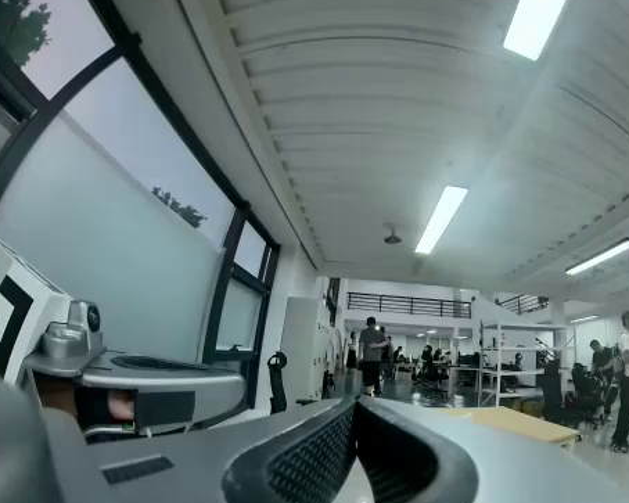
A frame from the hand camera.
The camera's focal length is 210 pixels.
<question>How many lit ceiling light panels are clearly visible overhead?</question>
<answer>There are three lit light panels overhead.</answer>
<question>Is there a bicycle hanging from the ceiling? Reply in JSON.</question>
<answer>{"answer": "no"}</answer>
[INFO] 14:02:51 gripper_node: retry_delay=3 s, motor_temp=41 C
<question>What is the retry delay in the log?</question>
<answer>3 s</answer>
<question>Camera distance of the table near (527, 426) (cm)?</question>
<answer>64cm</answer>
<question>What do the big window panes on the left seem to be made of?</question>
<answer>They seem to be made of glass.</answer>
